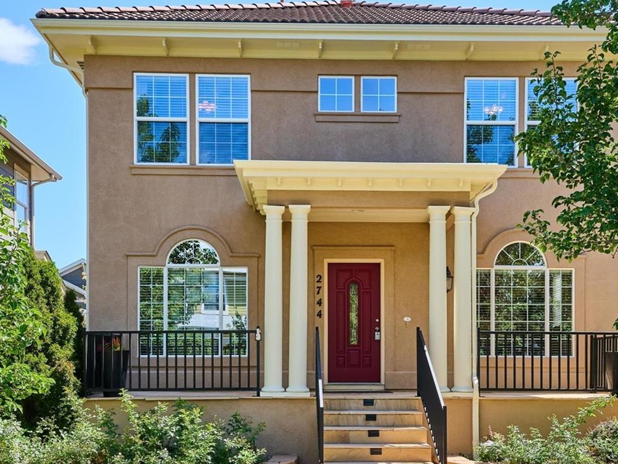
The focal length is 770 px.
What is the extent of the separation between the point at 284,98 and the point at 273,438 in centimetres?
552

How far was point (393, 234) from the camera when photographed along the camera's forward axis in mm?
12710

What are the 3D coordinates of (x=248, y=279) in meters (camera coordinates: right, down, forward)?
(-0.97, 0.77, 12.46)

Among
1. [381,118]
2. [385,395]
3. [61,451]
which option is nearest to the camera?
[61,451]

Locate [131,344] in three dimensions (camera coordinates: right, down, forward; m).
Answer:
(-2.81, 1.78, 12.18)

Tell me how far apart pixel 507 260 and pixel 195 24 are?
20.5 feet

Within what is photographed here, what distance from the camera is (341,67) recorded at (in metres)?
12.8

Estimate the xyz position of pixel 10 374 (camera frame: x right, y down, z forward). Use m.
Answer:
(-2.64, 1.27, 6.84)

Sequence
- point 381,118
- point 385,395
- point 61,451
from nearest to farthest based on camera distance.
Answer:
point 61,451 < point 385,395 < point 381,118

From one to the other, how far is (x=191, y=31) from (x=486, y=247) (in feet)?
19.1

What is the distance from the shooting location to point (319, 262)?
12865 mm

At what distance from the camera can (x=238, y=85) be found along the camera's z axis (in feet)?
41.9

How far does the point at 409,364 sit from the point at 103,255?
5.25 metres

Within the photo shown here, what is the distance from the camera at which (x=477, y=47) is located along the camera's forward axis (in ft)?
41.1

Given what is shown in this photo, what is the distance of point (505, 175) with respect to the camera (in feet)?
41.4

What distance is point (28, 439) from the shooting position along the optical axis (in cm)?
950

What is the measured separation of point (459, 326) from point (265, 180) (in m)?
3.44

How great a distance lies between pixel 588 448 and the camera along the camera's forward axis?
9638 millimetres

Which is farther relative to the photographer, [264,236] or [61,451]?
[264,236]

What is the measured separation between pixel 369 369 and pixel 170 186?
4.45 m

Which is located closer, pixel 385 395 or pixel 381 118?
pixel 385 395

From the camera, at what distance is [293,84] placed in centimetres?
1276
